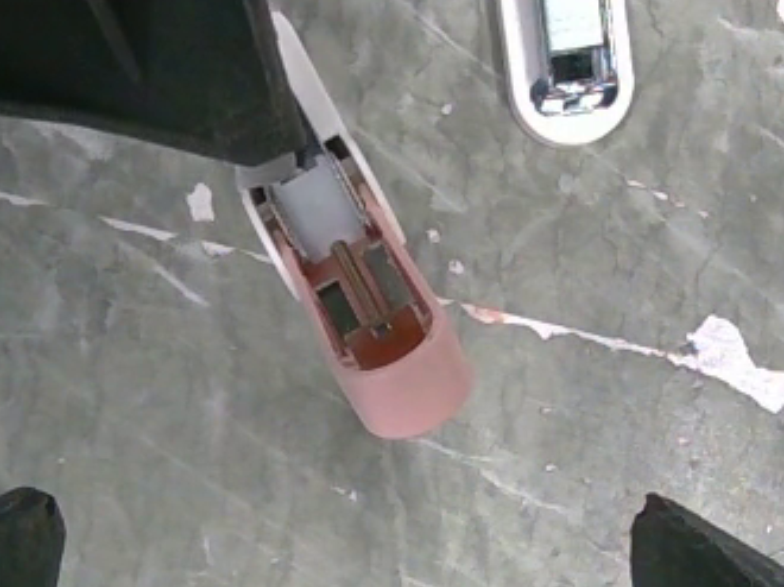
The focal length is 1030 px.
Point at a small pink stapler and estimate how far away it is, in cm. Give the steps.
Location: (319, 210)
Opposite edges: (274, 262), (388, 203)
Size in the image = sqrt((388 - 274)^2 + (262 - 203)^2) = 128 px
Actual size ≈ 2.7 cm
Depth = focal length * actual size / size in the image = 1030 * 2.7 / 128 = 21.7 cm
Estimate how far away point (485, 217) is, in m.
0.238
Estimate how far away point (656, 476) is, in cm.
24.5
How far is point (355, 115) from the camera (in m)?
0.235
